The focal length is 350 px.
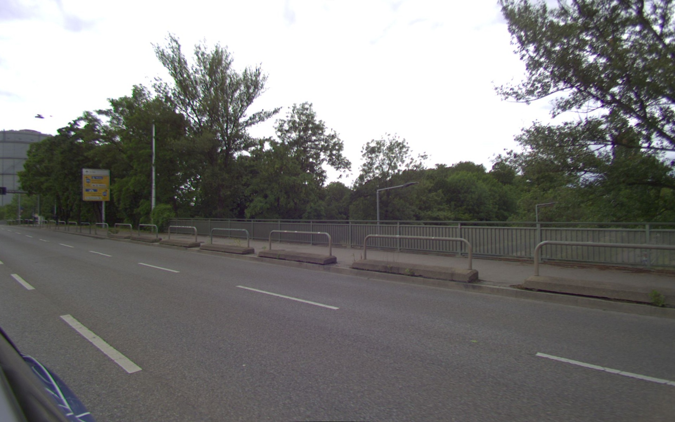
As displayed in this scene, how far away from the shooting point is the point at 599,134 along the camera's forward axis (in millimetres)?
11194

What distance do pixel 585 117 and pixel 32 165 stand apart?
59.6 metres

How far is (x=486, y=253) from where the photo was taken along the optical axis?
1181 centimetres

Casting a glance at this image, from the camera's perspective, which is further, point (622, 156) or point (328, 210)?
point (328, 210)

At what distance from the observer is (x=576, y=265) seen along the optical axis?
393 inches

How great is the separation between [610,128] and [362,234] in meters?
9.28

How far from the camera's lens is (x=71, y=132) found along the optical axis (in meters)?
37.2

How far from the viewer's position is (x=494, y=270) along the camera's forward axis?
9235 millimetres

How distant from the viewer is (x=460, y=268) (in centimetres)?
974

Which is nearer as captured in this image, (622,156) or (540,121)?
(540,121)

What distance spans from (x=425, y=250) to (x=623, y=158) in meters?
9.07

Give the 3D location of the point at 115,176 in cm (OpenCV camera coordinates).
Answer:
(-2172, -328, 3513)

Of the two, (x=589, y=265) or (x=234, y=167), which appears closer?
(x=589, y=265)

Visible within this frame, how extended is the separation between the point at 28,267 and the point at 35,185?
150 ft

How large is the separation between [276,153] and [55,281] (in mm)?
21831

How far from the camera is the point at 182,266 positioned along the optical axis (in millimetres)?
11621

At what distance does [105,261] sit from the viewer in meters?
13.1

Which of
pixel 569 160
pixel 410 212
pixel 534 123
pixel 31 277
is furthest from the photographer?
pixel 410 212

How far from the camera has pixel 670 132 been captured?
37.5 ft

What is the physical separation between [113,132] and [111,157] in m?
8.13

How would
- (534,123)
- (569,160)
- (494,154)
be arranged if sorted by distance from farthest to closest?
(494,154), (569,160), (534,123)

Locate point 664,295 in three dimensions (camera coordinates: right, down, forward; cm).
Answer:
(531, 133, 561)

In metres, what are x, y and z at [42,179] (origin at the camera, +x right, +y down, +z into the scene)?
(-39.65, -3.97, 48.01)
